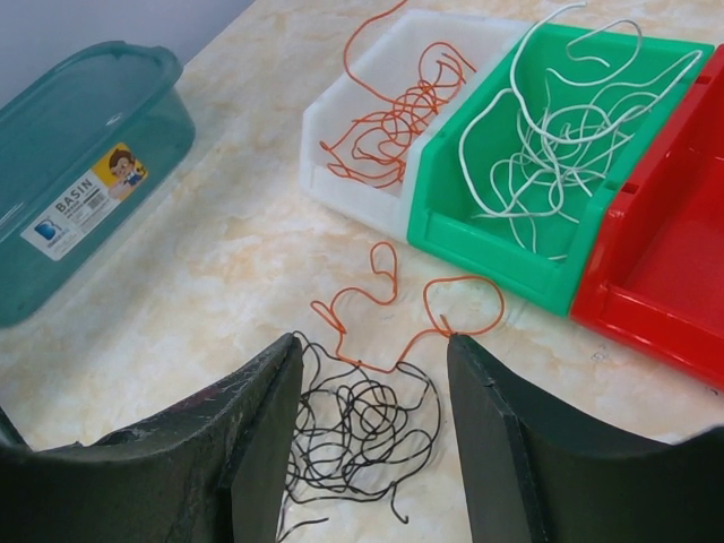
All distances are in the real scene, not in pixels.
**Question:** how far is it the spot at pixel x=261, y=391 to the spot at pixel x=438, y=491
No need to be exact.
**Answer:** 21 cm

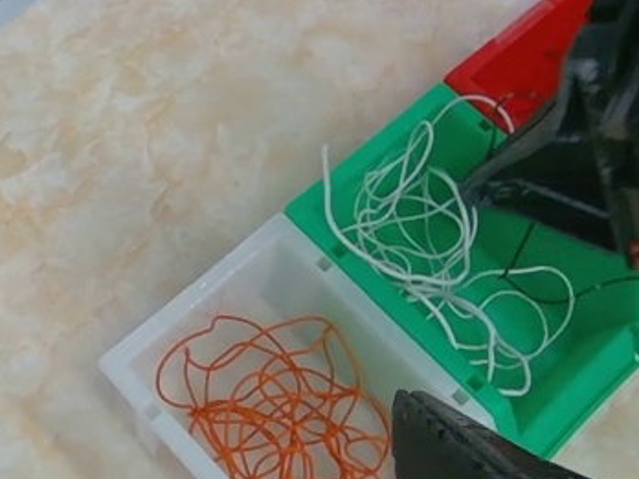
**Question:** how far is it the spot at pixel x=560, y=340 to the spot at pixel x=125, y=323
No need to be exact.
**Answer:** 25 cm

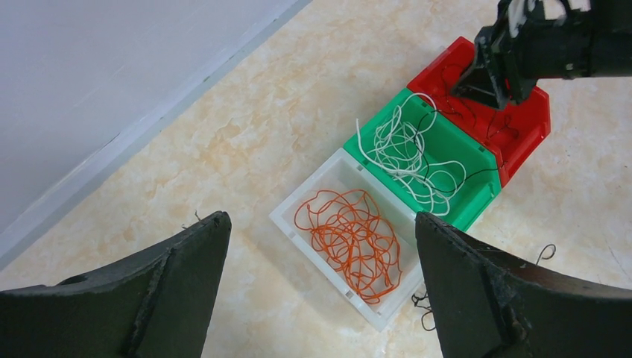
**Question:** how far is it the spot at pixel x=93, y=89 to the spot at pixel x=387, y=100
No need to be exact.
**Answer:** 41 cm

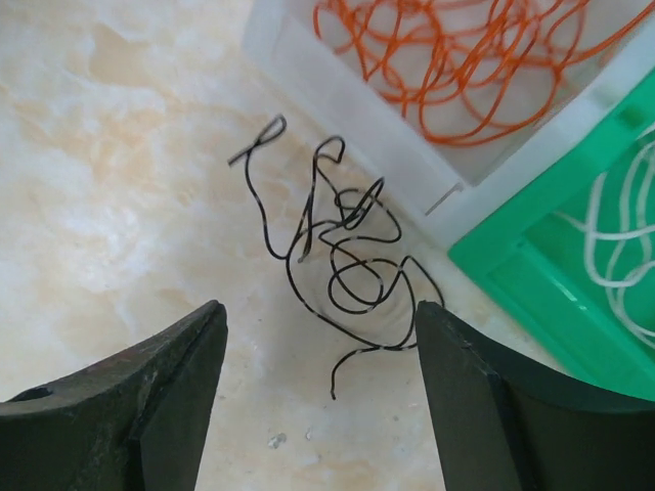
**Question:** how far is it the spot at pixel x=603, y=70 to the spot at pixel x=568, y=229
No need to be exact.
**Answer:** 6 cm

